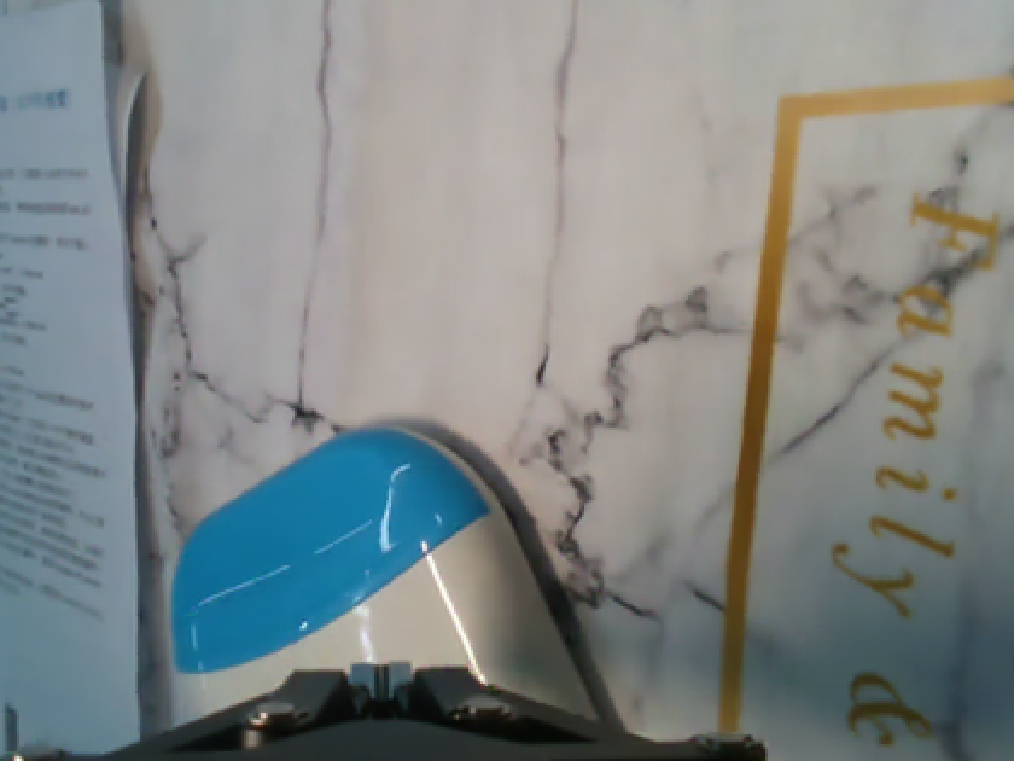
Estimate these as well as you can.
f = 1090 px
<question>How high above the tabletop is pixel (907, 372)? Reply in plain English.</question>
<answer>It's 0.0 cm up.</answer>
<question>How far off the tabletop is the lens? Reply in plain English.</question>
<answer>It's 25.3 cm up.</answer>
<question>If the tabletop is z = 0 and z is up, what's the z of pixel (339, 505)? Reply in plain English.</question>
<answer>Its height is 2.6 cm.</answer>
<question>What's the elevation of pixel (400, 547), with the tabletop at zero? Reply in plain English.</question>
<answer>It's 2.7 cm up.</answer>
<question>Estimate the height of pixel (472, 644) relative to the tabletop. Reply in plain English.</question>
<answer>It's 2.6 cm up.</answer>
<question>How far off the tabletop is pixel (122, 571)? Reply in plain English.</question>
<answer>It's 0.0 cm up.</answer>
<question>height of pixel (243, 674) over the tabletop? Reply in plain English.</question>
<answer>Its height is 3.3 cm.</answer>
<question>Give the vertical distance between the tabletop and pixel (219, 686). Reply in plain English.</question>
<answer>Its height is 3.2 cm.</answer>
